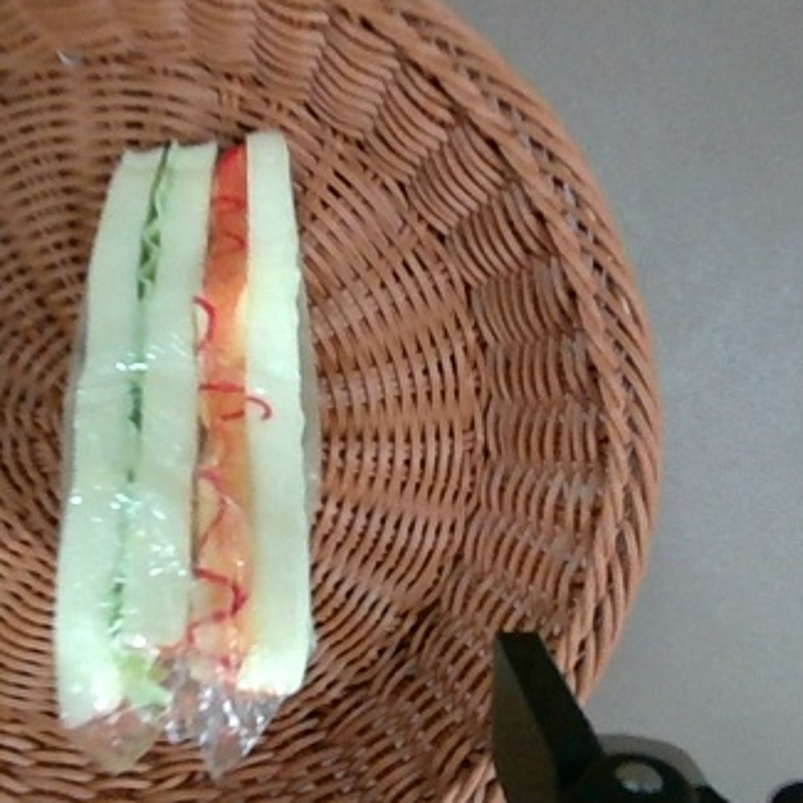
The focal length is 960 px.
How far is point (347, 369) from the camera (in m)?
0.28
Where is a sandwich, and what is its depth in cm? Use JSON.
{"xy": [193, 450], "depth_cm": 20.2}
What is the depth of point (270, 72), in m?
0.27
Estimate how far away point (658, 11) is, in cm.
28.8
